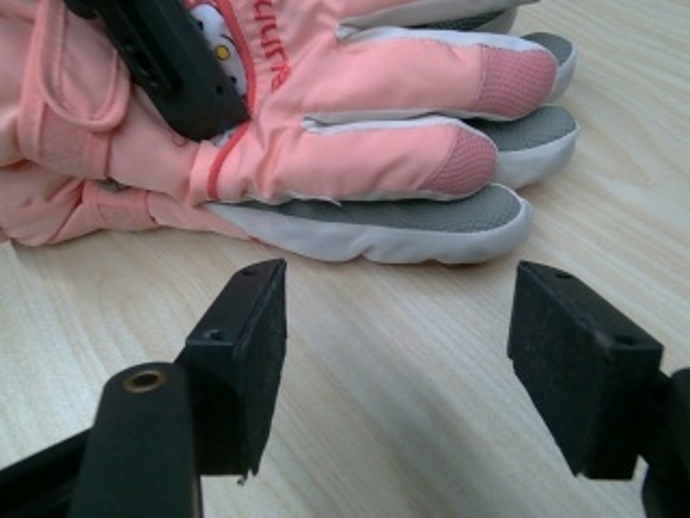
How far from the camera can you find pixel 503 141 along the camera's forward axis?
0.502 feet

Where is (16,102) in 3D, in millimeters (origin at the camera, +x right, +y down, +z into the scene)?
(-95, -45, 136)

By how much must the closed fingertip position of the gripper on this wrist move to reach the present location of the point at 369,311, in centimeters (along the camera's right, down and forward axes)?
(-0.3, 1.1, 4.0)

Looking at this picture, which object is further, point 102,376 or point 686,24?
point 686,24

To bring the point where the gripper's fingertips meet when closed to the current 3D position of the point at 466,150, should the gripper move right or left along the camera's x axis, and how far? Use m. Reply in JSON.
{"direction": "right", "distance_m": 0.024}

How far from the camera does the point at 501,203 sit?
5.67 inches

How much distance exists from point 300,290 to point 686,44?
203mm

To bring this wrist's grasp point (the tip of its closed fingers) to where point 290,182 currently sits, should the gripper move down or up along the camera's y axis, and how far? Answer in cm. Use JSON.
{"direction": "up", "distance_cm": 2.9}

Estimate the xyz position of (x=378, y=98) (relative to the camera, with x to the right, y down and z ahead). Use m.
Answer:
(0.010, -0.047, 0.138)

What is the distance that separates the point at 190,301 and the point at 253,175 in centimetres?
4.8

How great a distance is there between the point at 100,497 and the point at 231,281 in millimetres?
47

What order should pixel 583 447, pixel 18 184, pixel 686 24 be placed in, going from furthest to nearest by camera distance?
pixel 686 24 → pixel 18 184 → pixel 583 447

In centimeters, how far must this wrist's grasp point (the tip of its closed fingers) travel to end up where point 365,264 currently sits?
4.9

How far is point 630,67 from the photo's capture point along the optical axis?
0.199m

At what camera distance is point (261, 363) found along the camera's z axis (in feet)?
0.269

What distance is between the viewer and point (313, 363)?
0.145m

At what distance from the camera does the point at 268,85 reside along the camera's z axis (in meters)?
0.146

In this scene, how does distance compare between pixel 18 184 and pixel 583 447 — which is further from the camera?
pixel 18 184

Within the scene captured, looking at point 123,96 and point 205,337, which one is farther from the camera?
point 123,96

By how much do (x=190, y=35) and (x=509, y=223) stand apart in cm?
10.7

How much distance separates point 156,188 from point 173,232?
0.068ft

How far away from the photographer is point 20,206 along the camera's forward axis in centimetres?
15.4

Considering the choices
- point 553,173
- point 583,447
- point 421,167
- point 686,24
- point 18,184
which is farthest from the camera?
point 686,24

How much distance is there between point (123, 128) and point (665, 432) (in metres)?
0.153

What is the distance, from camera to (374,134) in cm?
13.5

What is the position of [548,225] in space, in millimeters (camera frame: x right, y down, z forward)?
(72, -12, 164)

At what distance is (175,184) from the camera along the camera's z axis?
0.499 ft
